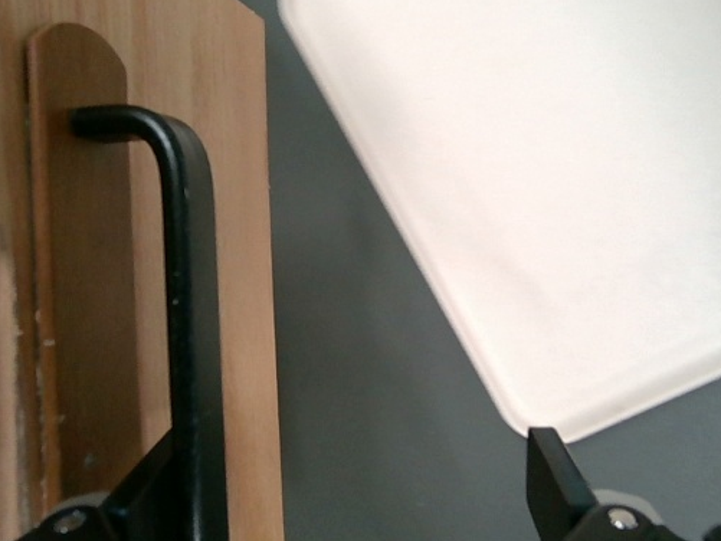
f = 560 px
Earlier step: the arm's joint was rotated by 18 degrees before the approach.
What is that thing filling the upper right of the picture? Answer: It's a flat, white, panel-like object with rounded corners.
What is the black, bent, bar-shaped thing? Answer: A handle.
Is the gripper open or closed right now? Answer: It's open.
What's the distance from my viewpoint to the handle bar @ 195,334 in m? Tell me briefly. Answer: About 0.127m.
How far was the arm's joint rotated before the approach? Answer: 18 degrees
